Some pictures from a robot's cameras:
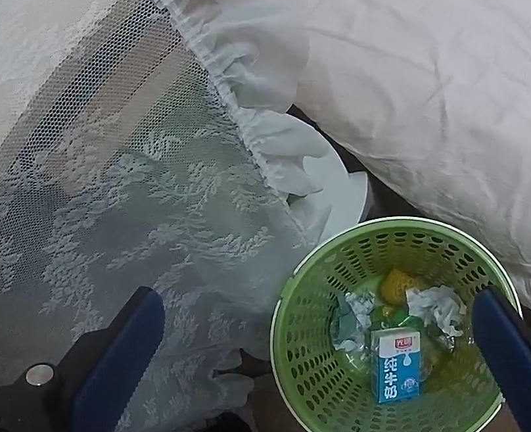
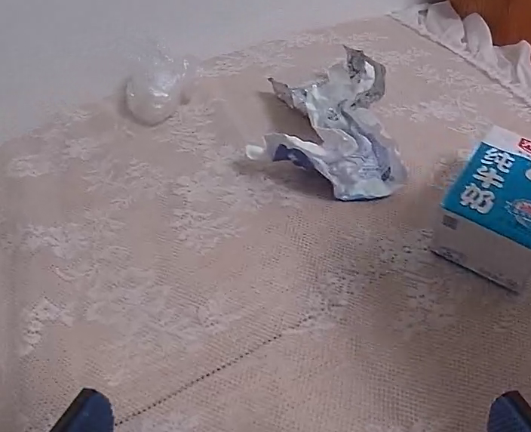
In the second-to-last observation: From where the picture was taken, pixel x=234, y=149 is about 33.2 cm away.
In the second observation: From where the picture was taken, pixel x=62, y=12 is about 34.7 cm away.
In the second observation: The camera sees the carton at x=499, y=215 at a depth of 23.5 cm.
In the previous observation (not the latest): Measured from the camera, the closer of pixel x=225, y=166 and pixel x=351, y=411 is pixel x=225, y=166.
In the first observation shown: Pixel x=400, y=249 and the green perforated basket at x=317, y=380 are 20.4 cm apart.
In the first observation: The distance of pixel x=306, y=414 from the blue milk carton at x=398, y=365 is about 19.4 cm.
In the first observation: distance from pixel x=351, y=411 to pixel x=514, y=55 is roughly 52.3 cm
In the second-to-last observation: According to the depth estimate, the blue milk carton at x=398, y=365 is 53.4 cm from the camera.
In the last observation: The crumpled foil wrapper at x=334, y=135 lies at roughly 29.6 cm from the camera.
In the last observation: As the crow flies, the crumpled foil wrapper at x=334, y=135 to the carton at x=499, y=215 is 11.6 cm.
